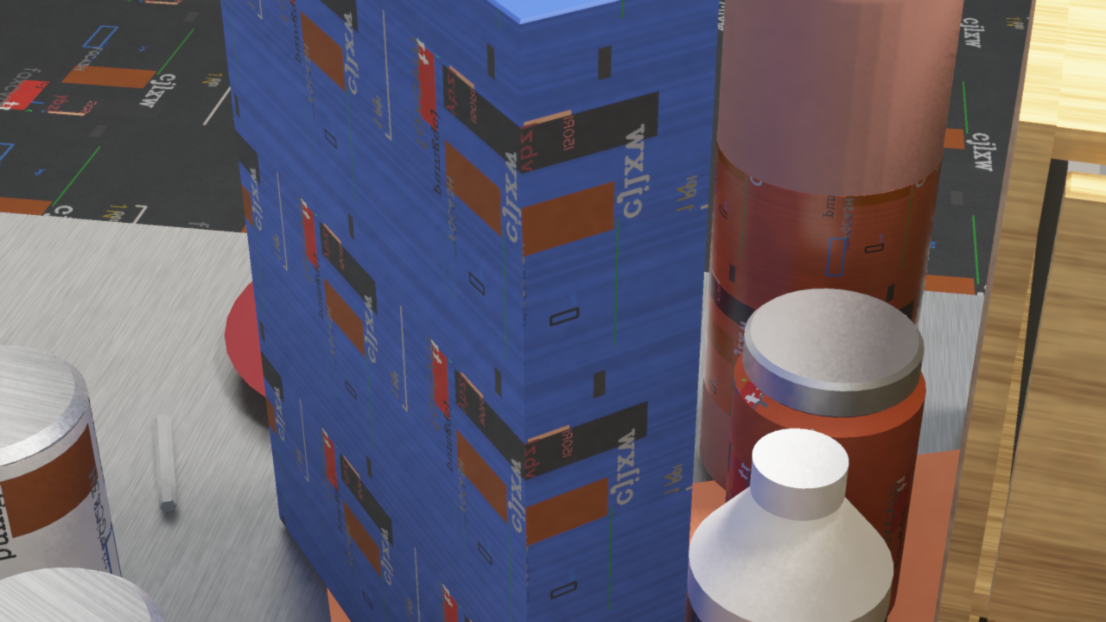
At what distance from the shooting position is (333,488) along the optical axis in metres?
0.65

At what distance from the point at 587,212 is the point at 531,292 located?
0.03 metres

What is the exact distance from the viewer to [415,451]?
560 mm

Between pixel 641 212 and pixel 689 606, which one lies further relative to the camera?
pixel 689 606

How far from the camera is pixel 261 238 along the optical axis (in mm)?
643

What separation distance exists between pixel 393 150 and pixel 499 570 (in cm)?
12.9

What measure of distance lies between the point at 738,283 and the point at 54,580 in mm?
288

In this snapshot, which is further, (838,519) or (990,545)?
(838,519)

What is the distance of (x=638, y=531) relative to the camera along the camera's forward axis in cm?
52.1

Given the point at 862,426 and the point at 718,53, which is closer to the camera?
the point at 862,426

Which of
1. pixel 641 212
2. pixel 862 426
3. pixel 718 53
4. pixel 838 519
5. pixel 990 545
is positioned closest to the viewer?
pixel 641 212

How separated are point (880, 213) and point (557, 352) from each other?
9.07 inches

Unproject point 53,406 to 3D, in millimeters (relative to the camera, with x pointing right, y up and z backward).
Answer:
(-177, -34, -621)

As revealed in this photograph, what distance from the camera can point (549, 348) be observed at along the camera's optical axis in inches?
18.34

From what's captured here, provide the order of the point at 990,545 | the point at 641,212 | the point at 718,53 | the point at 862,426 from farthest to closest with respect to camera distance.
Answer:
the point at 718,53 > the point at 862,426 > the point at 990,545 > the point at 641,212

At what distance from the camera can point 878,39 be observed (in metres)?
0.62

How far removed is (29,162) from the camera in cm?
229.5

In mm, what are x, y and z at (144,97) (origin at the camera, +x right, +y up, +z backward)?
(-573, 300, -2454)

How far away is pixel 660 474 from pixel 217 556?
10.67 inches

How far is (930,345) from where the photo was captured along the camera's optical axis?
0.84m

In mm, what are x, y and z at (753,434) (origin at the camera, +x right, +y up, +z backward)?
(72, -45, -630)

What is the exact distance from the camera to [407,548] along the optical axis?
23.42 inches

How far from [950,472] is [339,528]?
0.895 feet
